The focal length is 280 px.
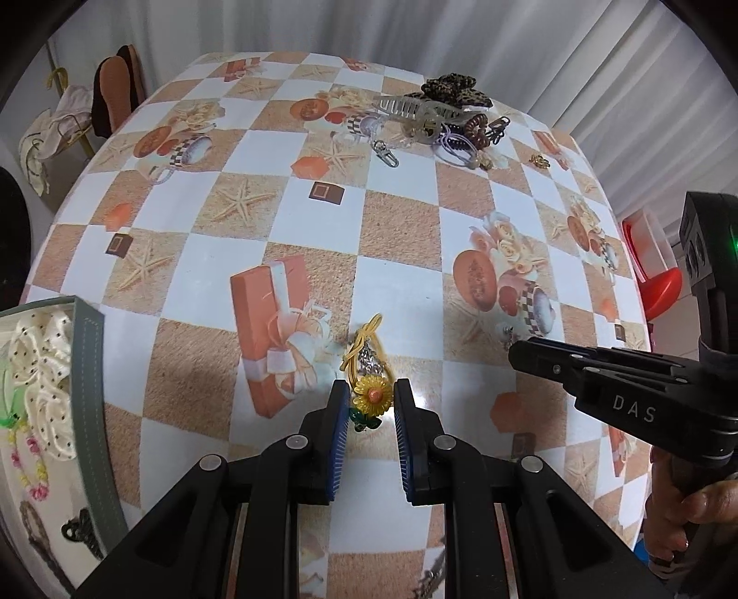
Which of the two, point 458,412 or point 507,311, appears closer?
point 458,412

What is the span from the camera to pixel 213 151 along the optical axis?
0.201 m

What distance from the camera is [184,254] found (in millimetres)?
167

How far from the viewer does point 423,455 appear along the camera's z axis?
72 millimetres

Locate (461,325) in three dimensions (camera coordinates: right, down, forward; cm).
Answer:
(6.3, 0.8, 19.6)

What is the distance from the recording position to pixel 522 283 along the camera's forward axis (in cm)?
22.4

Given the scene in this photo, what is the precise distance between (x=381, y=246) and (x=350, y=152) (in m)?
0.107

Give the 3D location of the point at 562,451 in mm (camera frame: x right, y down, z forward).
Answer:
(161, 116, 182)

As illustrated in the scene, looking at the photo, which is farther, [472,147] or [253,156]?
[472,147]

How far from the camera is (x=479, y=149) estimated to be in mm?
281

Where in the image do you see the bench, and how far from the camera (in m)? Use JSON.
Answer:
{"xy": [406, 231], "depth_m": 0.213}

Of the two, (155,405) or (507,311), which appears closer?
(155,405)

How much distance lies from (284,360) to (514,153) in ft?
1.220

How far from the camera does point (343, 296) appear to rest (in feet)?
0.603

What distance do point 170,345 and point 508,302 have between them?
249 millimetres

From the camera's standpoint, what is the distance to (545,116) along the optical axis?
49.2cm

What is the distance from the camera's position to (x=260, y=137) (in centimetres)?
21.7

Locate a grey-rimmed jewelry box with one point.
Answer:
(88, 392)

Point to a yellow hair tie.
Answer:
(369, 392)

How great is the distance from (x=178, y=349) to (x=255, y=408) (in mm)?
62
